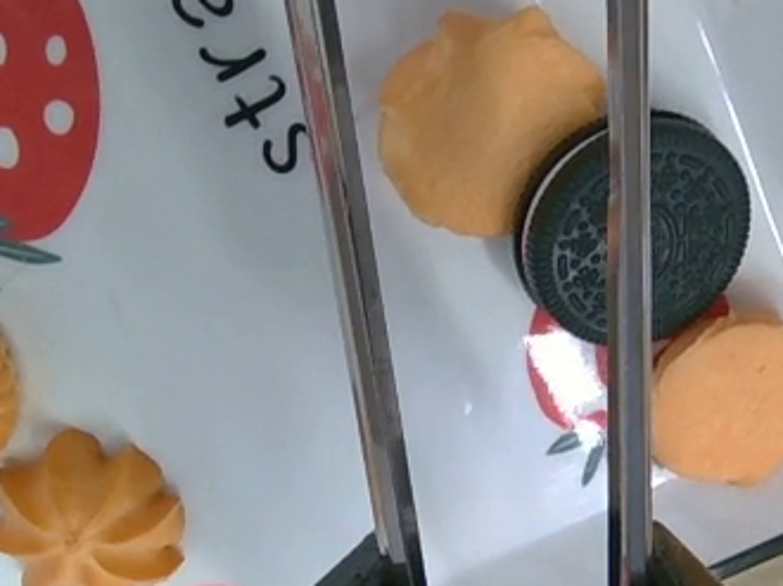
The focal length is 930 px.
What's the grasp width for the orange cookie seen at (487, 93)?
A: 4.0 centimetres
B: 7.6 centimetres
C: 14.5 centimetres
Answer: A
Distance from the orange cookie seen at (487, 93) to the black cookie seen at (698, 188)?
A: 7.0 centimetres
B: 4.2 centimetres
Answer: B
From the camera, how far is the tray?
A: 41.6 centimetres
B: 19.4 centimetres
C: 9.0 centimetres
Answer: B
